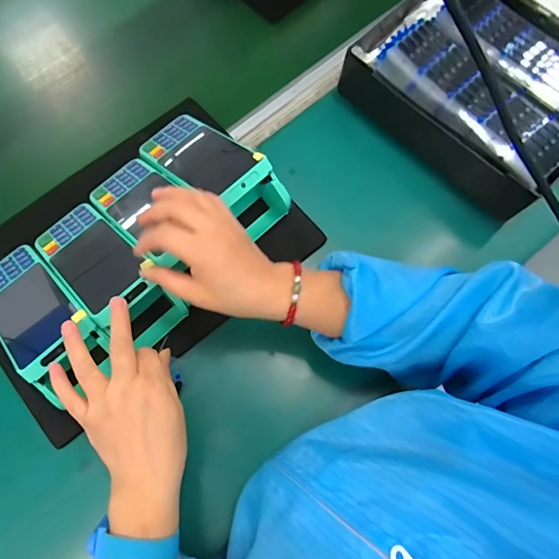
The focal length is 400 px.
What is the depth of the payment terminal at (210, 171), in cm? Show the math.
Endpoints: (161, 128), (284, 216)
True span ≈ 15.9 cm
Apparent span = √((284 − 161)² + (216 − 128)²) = 151 px
Depth = focal length × true span ÷ apparent span = 400 × 15.9 ÷ 151 = 42.1 cm
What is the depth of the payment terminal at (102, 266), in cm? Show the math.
Endpoints: (57, 221), (163, 338)
True span ≈ 15.8 cm
Apparent span = √((163 − 57)² + (338 − 221)²) = 158 px
Depth = focal length × true span ÷ apparent span = 400 × 15.8 ÷ 158 = 40.0 cm
